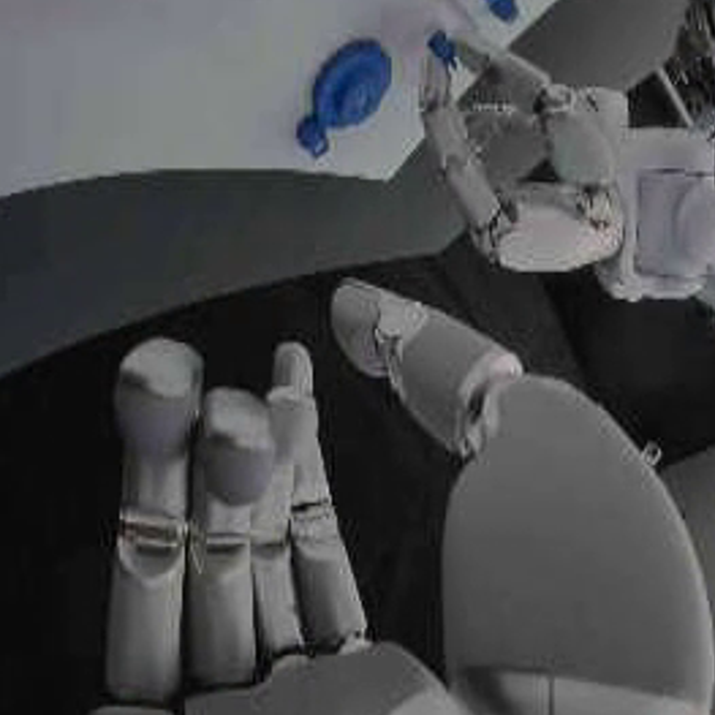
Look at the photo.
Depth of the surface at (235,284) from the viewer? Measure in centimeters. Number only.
41.4

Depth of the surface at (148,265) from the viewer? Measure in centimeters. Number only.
28.3

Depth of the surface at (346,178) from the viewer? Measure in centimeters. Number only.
38.2

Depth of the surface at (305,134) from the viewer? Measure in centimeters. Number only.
26.0

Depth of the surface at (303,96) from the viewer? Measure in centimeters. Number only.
24.3

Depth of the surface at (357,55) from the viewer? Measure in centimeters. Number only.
22.1

